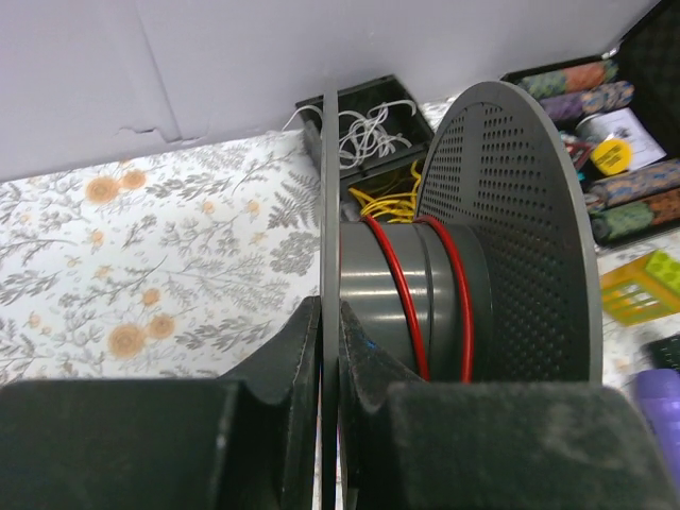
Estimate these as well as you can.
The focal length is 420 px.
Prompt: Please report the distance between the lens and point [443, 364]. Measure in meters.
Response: Roughly 0.162 m from the viewpoint.

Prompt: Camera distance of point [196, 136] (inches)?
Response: 22.4 in, roughly.

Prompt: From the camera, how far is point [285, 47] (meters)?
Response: It's roughly 0.474 m from the lens.

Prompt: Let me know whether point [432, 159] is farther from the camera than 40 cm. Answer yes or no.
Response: No

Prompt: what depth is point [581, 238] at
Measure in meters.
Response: I'd say 0.111 m.

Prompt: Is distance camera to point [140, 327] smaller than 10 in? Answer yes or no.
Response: No

